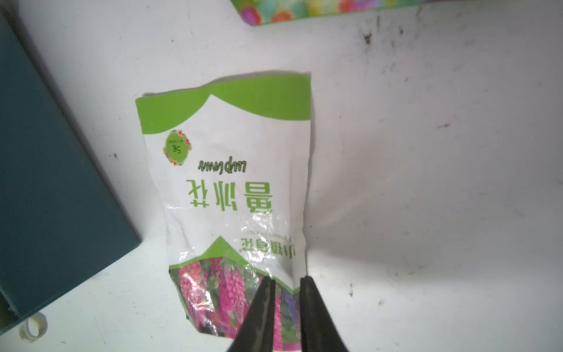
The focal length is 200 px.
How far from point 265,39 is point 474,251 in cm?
13.5

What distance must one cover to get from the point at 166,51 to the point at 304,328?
0.451 ft

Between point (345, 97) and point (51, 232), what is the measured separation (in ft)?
0.558

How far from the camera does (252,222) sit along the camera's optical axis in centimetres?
11.1

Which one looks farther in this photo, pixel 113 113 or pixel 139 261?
pixel 139 261

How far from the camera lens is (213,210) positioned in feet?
0.385

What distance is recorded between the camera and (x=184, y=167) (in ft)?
0.386

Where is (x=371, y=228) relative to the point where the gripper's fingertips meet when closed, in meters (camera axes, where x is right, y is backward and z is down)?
(0.045, -0.005, -0.025)

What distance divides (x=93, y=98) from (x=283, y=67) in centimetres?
12.4

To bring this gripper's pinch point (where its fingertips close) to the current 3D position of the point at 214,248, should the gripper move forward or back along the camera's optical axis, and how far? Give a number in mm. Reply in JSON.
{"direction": "forward", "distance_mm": 26}

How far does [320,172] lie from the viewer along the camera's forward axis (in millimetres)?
100

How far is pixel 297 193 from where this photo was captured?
10.3cm

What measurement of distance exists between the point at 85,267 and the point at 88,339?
0.137m

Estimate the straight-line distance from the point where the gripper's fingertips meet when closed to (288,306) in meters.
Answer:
0.023

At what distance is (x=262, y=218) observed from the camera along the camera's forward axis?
4.29 inches

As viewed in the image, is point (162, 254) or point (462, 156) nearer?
point (462, 156)

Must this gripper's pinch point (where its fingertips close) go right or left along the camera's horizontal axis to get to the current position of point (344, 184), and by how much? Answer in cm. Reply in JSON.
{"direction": "right", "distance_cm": 3.0}

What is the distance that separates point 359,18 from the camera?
8.2 cm

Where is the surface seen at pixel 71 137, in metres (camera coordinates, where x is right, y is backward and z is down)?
(-0.137, -0.128, -0.023)

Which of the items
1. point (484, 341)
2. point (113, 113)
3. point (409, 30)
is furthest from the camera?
point (113, 113)

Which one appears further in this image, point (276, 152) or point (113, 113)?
point (113, 113)

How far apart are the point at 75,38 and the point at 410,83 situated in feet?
0.608

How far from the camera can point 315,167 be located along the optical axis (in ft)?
0.328

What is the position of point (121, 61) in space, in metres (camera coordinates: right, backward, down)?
(-0.093, -0.113, -0.061)

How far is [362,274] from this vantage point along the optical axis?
0.108 m

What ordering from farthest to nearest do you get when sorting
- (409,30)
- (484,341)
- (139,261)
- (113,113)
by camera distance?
(139,261)
(113,113)
(484,341)
(409,30)

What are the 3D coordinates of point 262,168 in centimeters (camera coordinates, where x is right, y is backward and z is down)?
(-1.0, -10.5, -0.3)
